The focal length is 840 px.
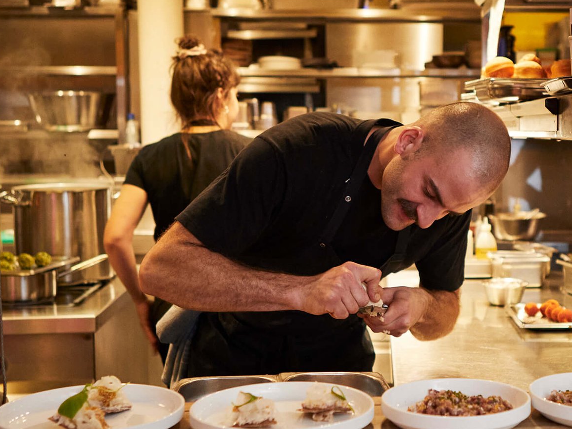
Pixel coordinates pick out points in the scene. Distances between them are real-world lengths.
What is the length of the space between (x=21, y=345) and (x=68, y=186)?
0.82 m

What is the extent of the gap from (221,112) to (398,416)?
1.99 meters

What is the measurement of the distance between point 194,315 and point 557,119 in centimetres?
134

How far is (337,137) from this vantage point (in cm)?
231

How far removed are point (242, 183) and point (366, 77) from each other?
420 cm

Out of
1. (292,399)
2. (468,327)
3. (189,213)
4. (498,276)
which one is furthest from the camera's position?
(498,276)

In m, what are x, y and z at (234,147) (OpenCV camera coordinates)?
(-0.19, -0.26, 3.33)

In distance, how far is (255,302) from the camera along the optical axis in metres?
2.19

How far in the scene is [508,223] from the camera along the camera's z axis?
16.4 feet

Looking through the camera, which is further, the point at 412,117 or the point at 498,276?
the point at 412,117

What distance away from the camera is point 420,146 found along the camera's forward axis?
2079 mm

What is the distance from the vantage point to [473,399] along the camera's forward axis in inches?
69.1

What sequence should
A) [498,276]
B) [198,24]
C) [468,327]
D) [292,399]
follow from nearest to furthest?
1. [292,399]
2. [468,327]
3. [498,276]
4. [198,24]

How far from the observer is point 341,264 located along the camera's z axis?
2.26 metres

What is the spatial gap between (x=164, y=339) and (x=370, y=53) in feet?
13.0

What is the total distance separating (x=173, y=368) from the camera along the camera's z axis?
2925mm

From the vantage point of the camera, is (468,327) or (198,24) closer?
(468,327)

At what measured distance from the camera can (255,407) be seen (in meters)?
1.70

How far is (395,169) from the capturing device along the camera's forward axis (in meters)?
2.13

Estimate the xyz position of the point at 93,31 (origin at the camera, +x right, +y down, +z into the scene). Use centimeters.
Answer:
(-132, -127, 612)

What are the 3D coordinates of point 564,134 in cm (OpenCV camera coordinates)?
(72, -21, 210)

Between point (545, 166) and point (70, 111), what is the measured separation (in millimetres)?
3244

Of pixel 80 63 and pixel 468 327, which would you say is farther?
pixel 80 63
